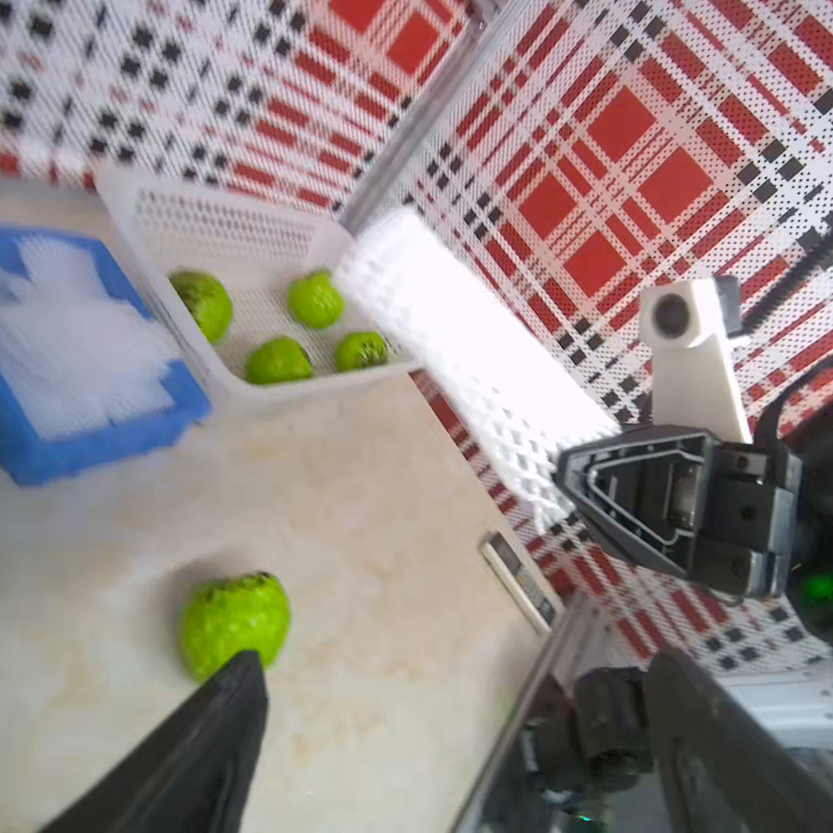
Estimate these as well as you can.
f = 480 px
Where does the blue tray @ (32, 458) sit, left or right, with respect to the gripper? Left
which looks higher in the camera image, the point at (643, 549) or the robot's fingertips The point at (643, 549)
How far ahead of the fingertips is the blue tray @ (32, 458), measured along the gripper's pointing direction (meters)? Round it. Around 0.21 m
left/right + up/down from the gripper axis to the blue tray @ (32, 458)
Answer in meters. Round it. 0.28 m to the left and 0.09 m down
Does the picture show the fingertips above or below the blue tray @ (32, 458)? Below
